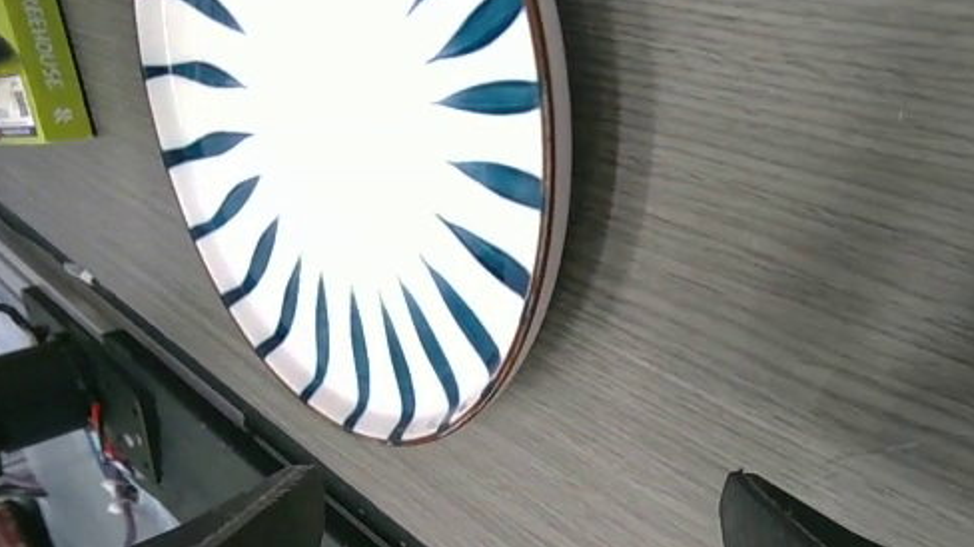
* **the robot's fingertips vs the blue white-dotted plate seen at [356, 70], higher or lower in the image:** lower
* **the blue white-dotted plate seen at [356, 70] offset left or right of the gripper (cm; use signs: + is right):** -4.9
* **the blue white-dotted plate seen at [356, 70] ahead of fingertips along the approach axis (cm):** 13.0
